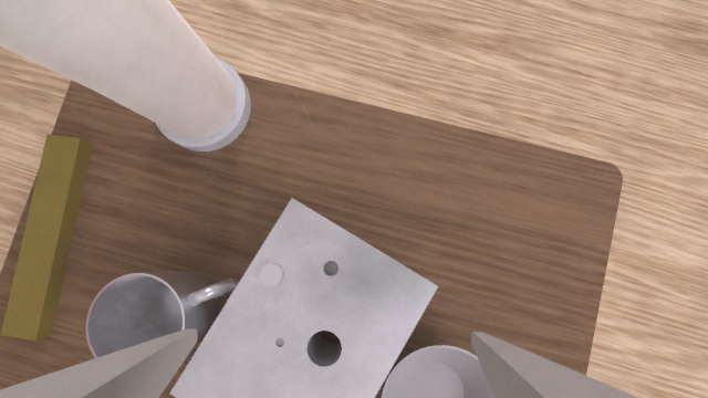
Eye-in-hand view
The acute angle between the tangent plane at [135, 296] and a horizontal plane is 86°.
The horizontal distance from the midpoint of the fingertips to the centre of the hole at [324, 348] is 4.5 centimeters.
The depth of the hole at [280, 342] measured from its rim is 0.4 centimeters.
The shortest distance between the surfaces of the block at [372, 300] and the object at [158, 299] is 0.6 centimeters.
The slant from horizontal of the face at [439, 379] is 0°.
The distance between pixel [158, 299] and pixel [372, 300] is 20.5 centimeters.
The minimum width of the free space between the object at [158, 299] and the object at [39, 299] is 9.0 centimeters.
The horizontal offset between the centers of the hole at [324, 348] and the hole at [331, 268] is 5.8 centimeters.
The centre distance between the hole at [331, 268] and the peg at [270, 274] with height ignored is 4.3 centimeters.
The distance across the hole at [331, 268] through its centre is 1.1 centimeters.
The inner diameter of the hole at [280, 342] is 0.6 centimeters.
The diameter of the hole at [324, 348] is 2.5 centimeters.
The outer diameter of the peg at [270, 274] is 1.7 centimeters.
